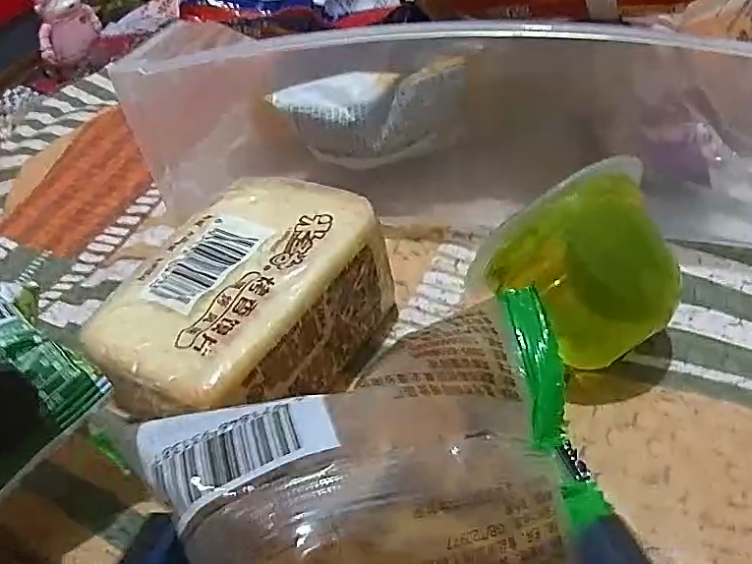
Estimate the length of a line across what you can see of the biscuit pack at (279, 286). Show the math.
Physical size ≈ 7.8 cm
Endpoints: (96, 315), (390, 270)
Size in the image = sqrt((390 - 96)^2 + (315 - 270)^2) = 297 px
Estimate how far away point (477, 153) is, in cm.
17.7
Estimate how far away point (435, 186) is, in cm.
19.1
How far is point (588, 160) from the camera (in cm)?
16.9
